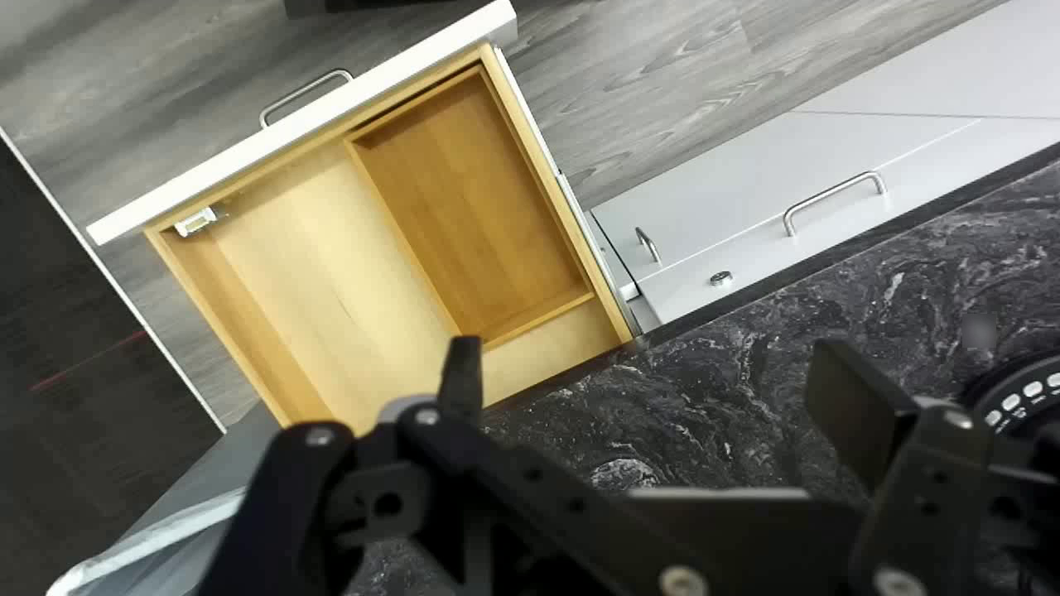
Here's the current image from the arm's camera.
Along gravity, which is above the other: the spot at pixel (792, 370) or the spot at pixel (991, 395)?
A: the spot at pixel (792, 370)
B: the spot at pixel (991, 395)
B
